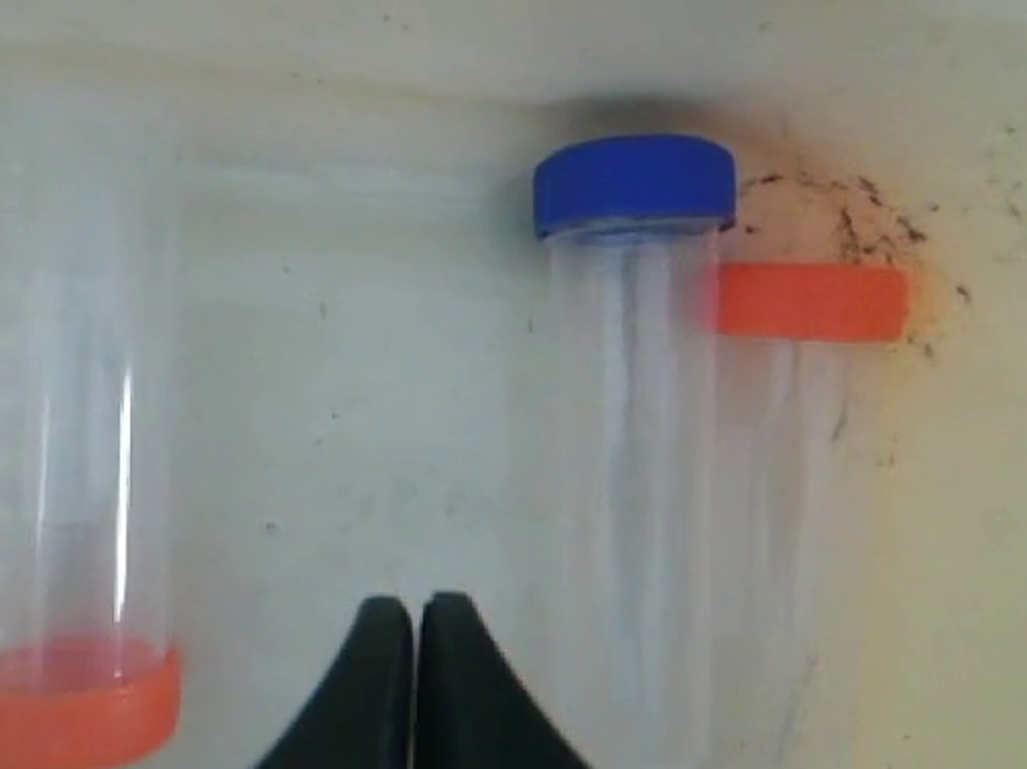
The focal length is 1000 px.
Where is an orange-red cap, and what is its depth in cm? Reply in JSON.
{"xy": [802, 302], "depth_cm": 17.2}
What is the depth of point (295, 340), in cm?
18.2
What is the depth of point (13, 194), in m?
0.17
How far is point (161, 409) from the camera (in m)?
0.18
